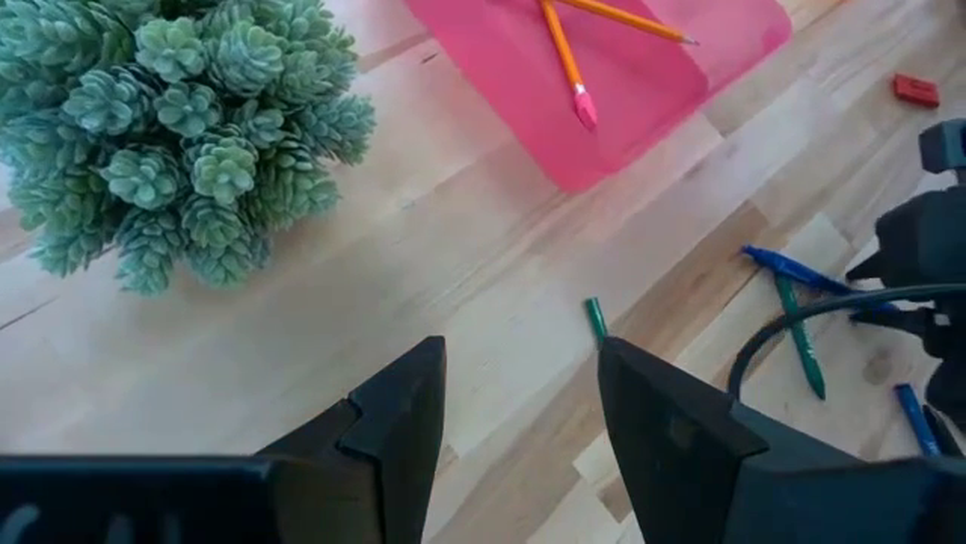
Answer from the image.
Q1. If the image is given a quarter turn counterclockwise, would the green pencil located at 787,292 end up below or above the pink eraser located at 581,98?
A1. above

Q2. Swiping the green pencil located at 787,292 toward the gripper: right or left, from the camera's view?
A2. left

